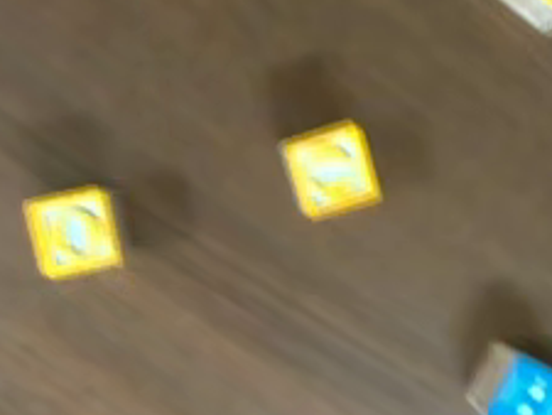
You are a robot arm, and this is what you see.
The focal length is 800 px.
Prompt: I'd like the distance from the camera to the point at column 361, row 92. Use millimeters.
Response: About 349 mm.

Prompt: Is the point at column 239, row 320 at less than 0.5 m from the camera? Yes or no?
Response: Yes.

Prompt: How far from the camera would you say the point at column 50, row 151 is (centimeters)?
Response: About 34.3 cm.

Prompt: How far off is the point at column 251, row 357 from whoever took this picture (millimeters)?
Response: About 351 mm.

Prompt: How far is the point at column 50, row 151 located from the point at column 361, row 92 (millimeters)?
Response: About 136 mm.

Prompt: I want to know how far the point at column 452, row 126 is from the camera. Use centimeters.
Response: About 35.2 cm.

